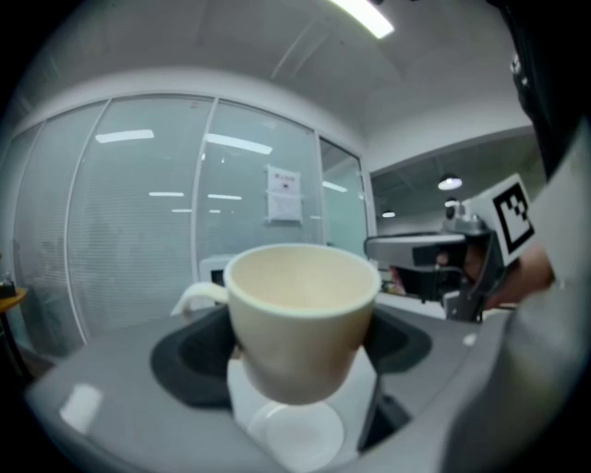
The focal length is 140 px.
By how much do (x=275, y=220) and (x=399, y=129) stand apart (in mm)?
2105

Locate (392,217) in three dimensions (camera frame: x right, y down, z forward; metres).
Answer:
(3.678, -0.796, 4.780)

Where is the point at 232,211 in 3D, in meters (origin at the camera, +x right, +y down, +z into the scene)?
(-0.457, -0.188, 0.908)

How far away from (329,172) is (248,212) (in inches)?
53.23

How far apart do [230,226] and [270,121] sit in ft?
3.469

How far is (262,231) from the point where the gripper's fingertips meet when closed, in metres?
0.955

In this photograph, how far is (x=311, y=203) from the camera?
127.0 cm

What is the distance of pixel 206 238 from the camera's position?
2.669ft

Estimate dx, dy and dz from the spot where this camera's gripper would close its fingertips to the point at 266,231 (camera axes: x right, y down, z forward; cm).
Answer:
(-24.6, -10.3, 92.3)

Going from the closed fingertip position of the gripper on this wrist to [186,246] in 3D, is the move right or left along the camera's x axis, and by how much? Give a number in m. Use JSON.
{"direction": "left", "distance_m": 0.713}

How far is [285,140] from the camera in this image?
1155 mm

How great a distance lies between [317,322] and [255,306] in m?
0.035

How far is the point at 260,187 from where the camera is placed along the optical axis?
3.355ft

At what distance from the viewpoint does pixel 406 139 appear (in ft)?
4.367

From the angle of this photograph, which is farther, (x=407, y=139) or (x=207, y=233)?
(x=407, y=139)

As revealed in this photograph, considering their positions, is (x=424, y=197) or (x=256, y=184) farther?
(x=424, y=197)

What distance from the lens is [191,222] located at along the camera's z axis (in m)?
0.762

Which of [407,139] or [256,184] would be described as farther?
[407,139]

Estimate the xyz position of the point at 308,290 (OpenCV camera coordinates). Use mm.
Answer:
(11, 55, 141)

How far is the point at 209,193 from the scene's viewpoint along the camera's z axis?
2.714 feet

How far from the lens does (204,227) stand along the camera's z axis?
0.810 metres

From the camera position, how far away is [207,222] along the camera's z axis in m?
0.820

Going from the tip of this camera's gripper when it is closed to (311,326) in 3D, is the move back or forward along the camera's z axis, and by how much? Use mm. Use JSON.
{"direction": "back", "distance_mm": 42}

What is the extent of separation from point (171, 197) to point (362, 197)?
2.098 meters

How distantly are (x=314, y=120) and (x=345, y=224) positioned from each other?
147.7cm

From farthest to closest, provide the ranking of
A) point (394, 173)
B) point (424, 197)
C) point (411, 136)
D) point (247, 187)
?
point (424, 197) > point (394, 173) > point (411, 136) > point (247, 187)

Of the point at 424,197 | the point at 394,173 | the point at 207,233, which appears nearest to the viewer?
the point at 207,233
